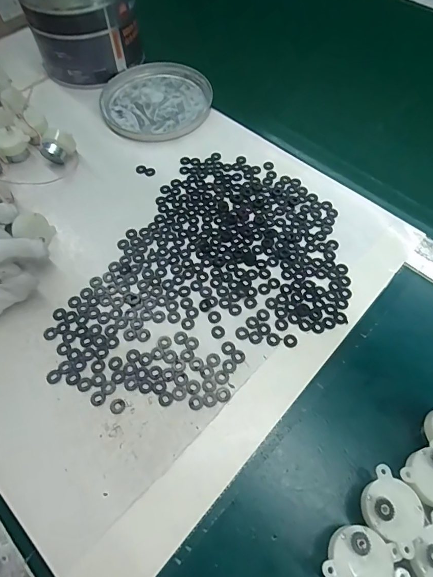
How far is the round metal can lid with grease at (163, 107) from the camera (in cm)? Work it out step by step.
Edges: (99, 102), (212, 102)
True span ≈ 13.8 cm
Apparent span = 212 − 99 = 113 px
Focal length ≈ 380 px
Depth = focal length × true span / apparent span = 380 × 13.8 / 113 = 46.4 cm
